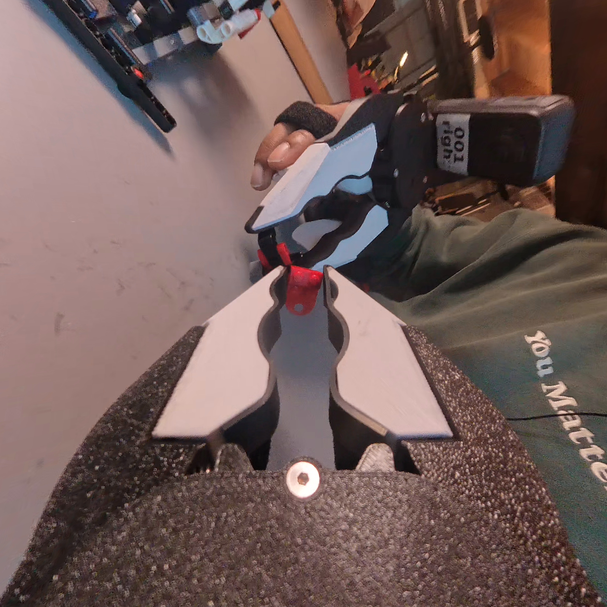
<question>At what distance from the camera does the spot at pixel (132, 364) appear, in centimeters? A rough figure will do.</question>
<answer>12</answer>
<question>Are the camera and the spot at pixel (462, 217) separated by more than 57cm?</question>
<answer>No</answer>
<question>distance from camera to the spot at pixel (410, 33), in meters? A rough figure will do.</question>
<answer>4.62</answer>
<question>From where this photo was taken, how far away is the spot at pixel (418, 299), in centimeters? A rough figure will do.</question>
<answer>37</answer>
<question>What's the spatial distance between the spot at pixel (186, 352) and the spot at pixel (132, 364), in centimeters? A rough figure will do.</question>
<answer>5</answer>
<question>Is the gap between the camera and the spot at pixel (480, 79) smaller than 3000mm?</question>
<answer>No</answer>
